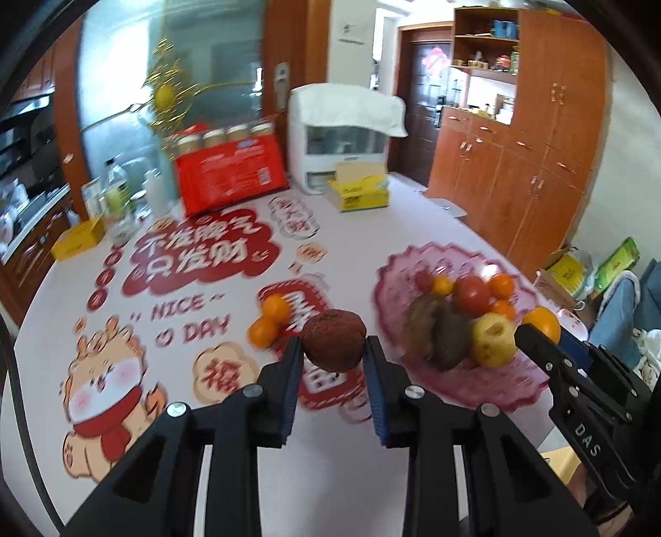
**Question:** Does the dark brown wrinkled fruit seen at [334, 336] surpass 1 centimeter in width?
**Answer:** yes

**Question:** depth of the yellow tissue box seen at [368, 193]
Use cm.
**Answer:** 57.1 centimeters

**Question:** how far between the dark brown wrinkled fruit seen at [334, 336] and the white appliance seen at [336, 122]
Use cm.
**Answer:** 55.5 centimeters

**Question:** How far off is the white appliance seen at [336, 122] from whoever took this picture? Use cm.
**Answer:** 50.4 centimeters

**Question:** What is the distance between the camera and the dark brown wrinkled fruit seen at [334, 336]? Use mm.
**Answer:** 108 millimeters

